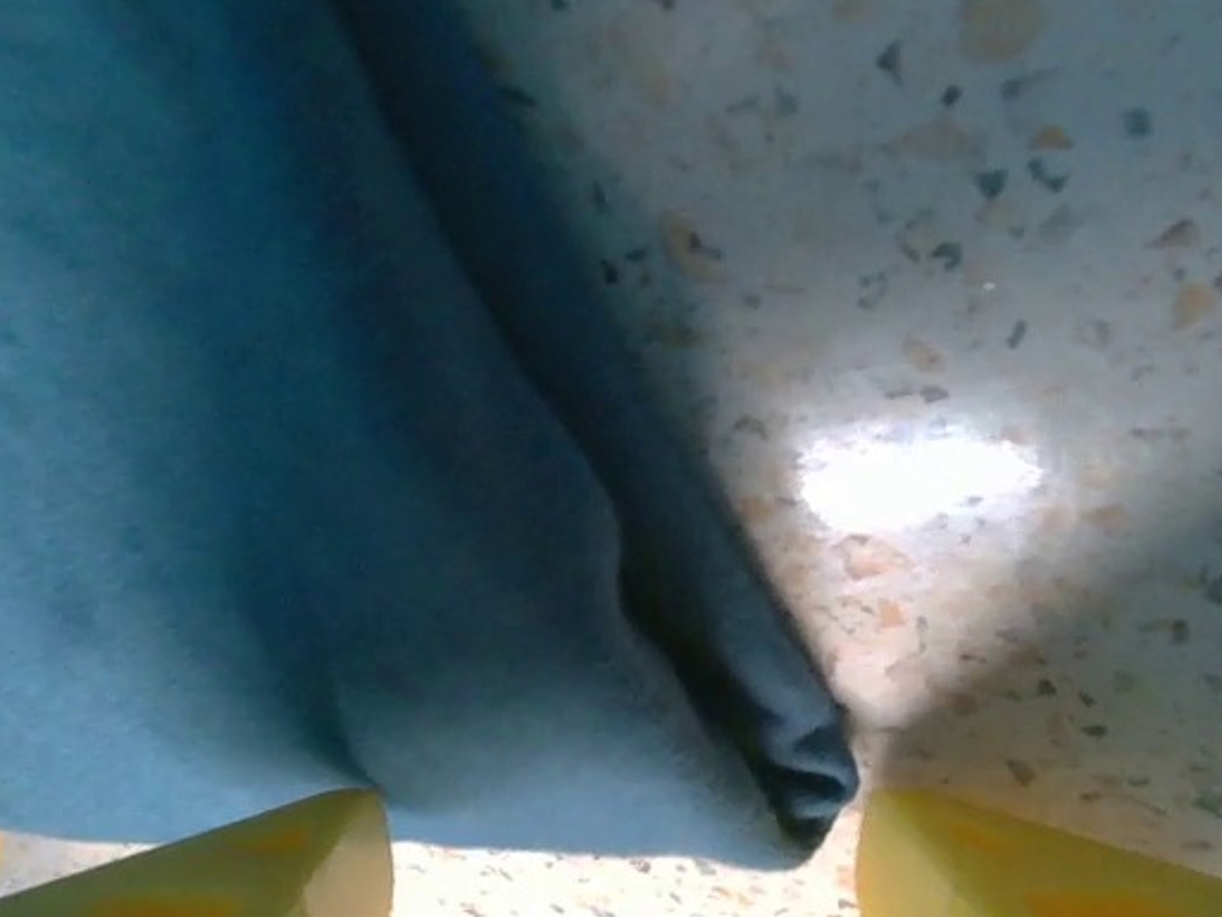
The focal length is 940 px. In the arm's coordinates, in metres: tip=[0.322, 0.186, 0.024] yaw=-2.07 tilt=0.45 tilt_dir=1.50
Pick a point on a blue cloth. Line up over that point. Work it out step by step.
Blue cloth: at (267, 484)
Going straight down, the gripper lands at: (631, 816)
Gap right in the image ~ -0.036 m
Gap up in the image ~ 0.033 m
Image right, in the arm's axes = (cos(yaw), sin(yaw)) = (cos(-2.07), sin(-2.07)) = (-0.479, -0.878)
Image up, in the arm's axes = (-sin(yaw), cos(yaw)) = (0.878, -0.479)
Move = gap right * image right + gap up * image up = -0.036 * (-0.479, -0.878) + 0.033 * (0.878, -0.479) = (0.046, 0.016) m
Goal = tip + move = (0.322, 0.186) + (0.046, 0.016) = (0.368, 0.202) m
Distance to move = sqrt(0.046**2 + 0.016**2) = 0.049 m
Already lined up (within 0.02 m)? 0.049 >= 0.02, so no
